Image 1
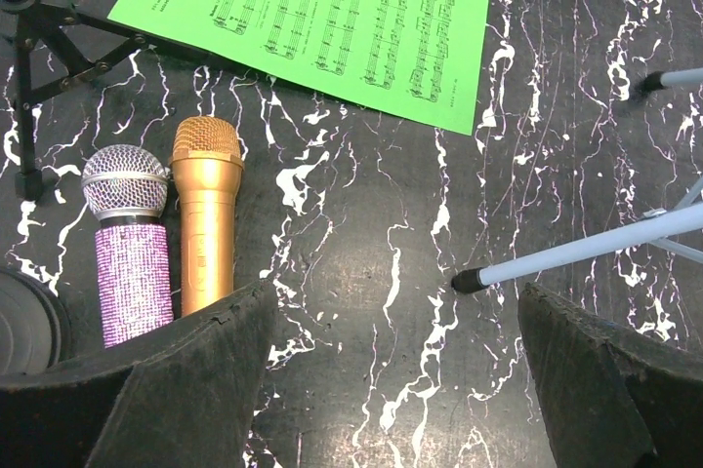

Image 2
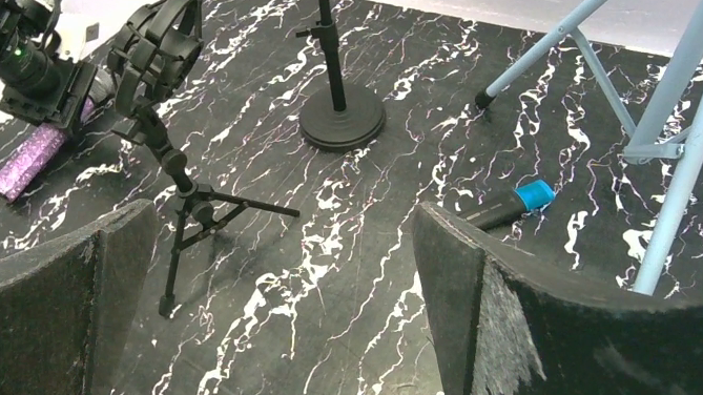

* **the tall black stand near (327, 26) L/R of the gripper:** right
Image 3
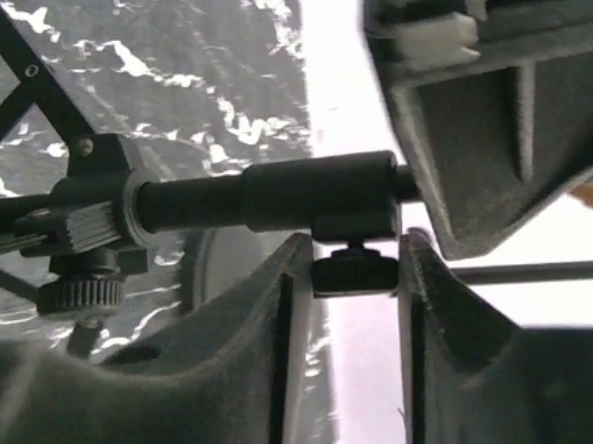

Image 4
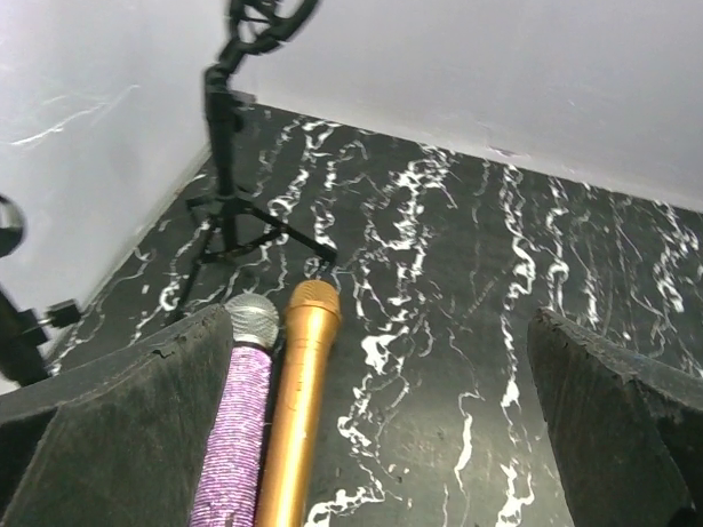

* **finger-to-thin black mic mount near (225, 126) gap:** 282 mm
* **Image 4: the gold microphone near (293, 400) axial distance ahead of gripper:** 71 mm
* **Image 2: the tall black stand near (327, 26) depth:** 481 mm
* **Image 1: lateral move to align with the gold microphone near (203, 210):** left by 134 mm
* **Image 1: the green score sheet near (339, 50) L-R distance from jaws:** left by 54 mm
